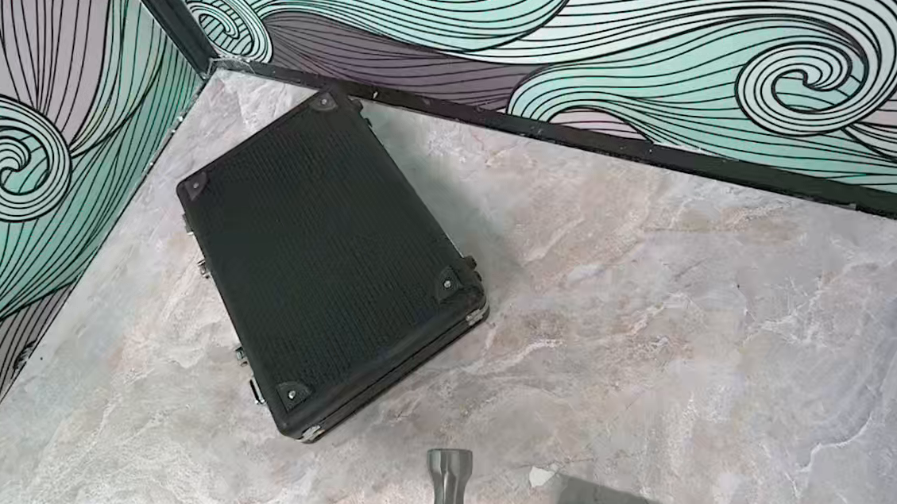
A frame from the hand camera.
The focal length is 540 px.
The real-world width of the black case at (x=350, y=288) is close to 204 millimetres.
